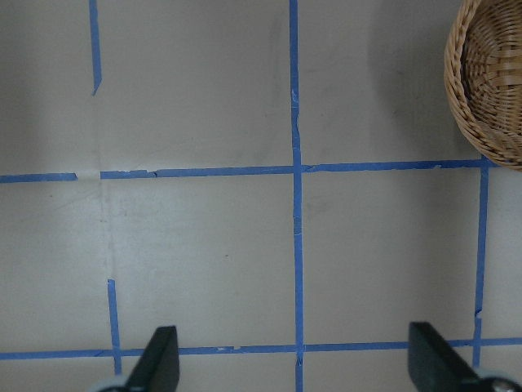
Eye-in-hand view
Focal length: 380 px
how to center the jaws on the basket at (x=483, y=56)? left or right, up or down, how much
Right by 0.249m; up by 0.196m
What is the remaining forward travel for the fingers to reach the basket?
0.303m
